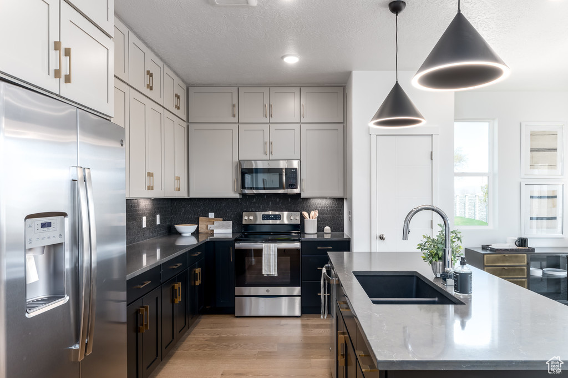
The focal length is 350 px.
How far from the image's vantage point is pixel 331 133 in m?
4.16

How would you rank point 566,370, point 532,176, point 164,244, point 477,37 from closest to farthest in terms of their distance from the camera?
1. point 566,370
2. point 477,37
3. point 164,244
4. point 532,176

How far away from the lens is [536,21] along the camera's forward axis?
2.61 metres

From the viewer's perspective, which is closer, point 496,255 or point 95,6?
point 95,6

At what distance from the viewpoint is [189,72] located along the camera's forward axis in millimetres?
3736

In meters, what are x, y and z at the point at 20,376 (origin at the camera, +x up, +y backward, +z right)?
(-0.60, -1.12, -0.84)

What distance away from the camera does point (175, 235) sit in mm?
4180

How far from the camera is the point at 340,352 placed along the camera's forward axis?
1859 mm

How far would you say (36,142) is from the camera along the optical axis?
3.91 ft

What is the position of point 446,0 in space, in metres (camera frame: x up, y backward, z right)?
(1.26, -2.33, 1.09)

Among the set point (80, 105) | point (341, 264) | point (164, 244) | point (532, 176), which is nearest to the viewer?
point (80, 105)

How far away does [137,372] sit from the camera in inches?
86.8

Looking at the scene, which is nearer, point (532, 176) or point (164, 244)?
point (164, 244)

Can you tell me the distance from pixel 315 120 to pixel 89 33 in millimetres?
2803

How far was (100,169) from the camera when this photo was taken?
1.56 m

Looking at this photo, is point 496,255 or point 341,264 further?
point 496,255

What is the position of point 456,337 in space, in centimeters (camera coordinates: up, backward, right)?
(-47, -111, 55)

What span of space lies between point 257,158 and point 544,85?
137 inches

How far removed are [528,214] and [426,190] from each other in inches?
67.3

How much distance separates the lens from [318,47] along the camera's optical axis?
309cm

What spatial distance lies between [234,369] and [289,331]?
875 mm

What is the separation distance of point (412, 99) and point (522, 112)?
1.72 metres

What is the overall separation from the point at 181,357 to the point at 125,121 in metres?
1.94
